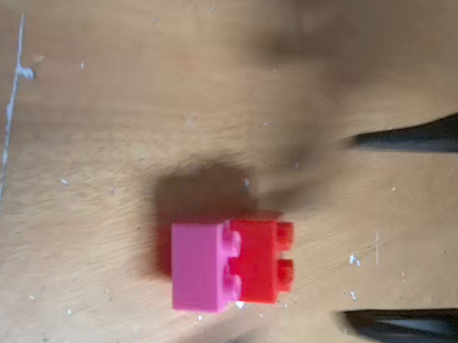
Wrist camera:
Q: Grasp planning: width of the pink studded plastic brick in centimetres? Reply in plain English.
A: Around 2.3 cm, I'd say.
Q: Tell me the actual length of the pink studded plastic brick. In centimetres, please. Reply in plain English.
A: 3.3 cm, roughly.
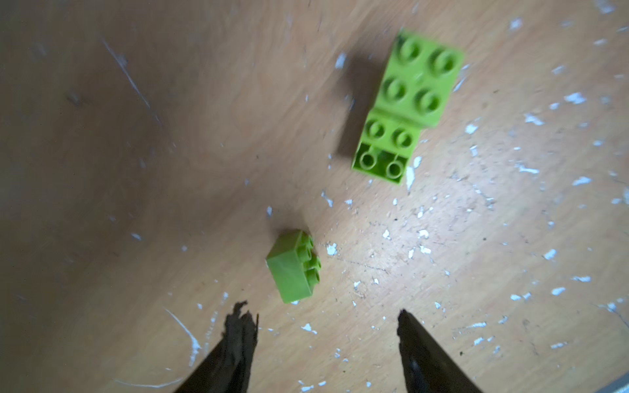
Q: Grasp planning: width of the lime green lego brick at (424, 64) in centimetres? Reply in plain English.
A: Around 3.3 cm, I'd say.
